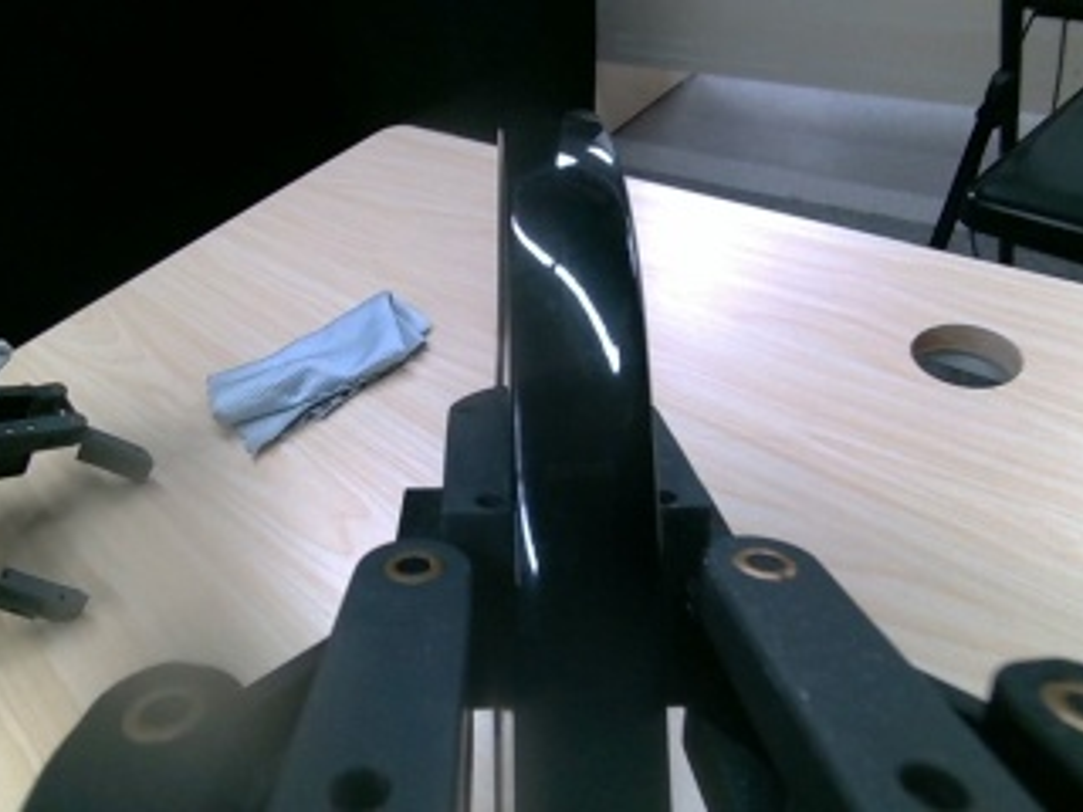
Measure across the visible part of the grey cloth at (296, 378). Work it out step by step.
Actual span ≈ 14.1 cm
Edges: (220, 421), (419, 312)
Span in the image = √((419 - 220)² + (421 - 312)²) = 227 px
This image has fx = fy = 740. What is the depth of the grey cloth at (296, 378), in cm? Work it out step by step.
Depth = focal length × actual span / span in the image = 740 × 14.1 / 227 = 46.0 cm
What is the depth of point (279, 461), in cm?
41.6
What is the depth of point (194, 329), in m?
0.529
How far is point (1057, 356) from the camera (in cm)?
36.1
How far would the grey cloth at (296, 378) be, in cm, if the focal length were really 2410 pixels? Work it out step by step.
Depth = focal length × actual span / span in the image = 2410 × 14.1 / 227 = 149.7 cm
